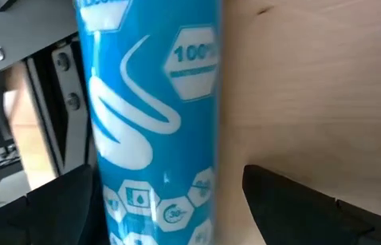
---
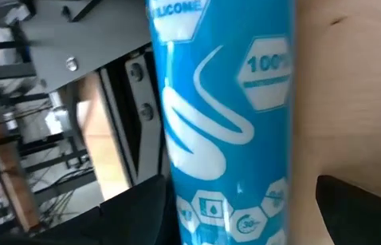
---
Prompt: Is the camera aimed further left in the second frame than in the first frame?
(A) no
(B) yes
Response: (B)

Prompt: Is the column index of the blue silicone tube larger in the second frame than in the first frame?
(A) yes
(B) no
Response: (A)

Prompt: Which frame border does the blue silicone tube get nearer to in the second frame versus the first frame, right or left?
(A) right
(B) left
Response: (A)

